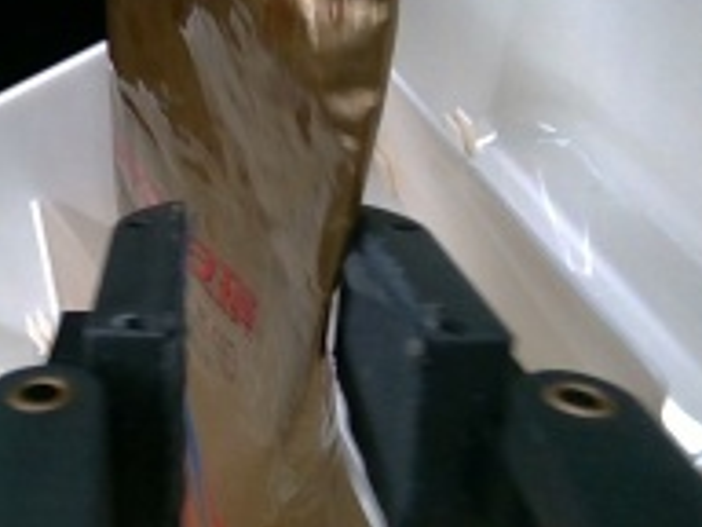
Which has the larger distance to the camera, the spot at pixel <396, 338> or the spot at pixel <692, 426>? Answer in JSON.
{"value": "spot at pixel <692, 426>"}
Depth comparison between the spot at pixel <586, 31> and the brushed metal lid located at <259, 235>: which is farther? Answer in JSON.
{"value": null}
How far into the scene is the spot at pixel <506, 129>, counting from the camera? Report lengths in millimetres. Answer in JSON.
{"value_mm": 271}
